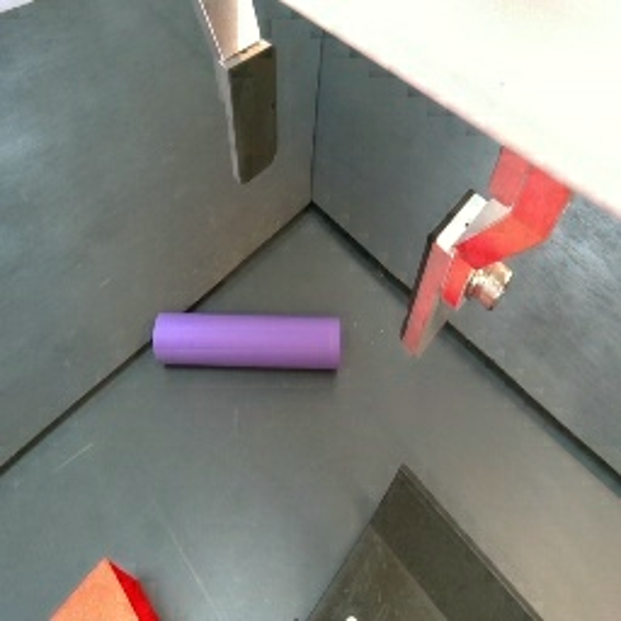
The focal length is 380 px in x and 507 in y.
What's the overall length of the smooth purple cylinder at x=187, y=340 in cm?

14.9 centimetres.

Guess how far the smooth purple cylinder at x=187, y=340 is from the lens. Give it in cm.

30.4 centimetres.

